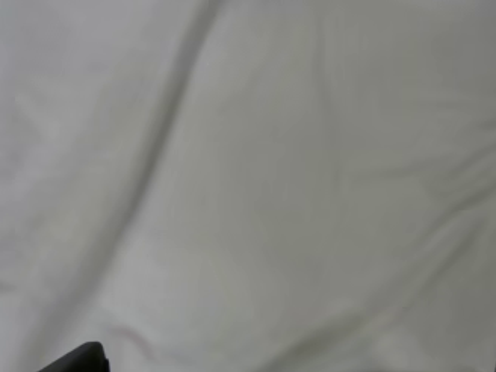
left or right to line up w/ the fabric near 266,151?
left
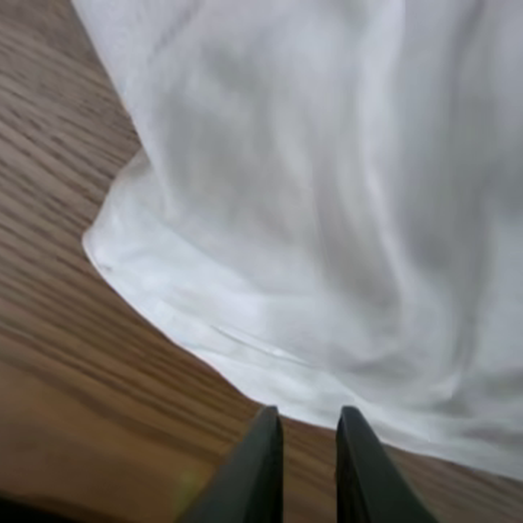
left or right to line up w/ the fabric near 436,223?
right
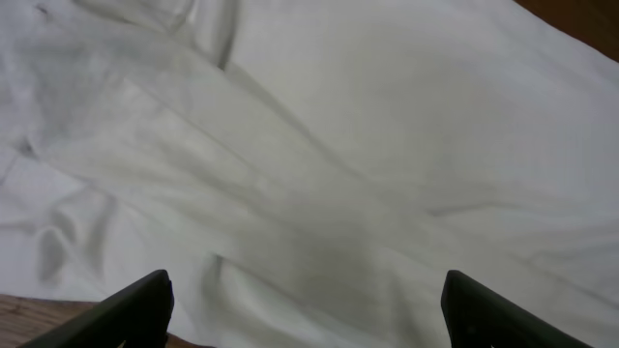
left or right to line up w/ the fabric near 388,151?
right
